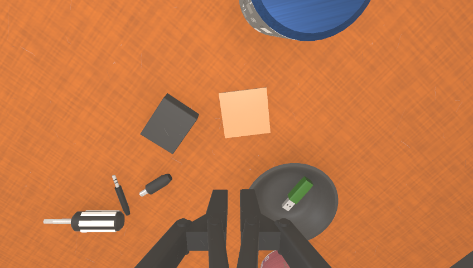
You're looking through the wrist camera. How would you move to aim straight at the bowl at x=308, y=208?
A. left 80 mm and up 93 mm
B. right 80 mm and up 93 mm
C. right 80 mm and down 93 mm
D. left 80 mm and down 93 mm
C
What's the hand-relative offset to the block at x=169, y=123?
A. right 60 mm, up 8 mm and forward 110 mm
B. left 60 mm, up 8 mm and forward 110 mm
B
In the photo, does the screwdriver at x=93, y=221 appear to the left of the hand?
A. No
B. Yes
B
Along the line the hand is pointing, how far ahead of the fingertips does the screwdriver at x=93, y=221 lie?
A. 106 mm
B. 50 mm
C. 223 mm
A
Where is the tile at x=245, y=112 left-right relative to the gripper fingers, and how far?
Right 10 mm.
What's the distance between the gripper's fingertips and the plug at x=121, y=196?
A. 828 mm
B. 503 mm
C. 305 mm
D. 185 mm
D
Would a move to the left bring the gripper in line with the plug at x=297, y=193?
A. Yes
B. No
B
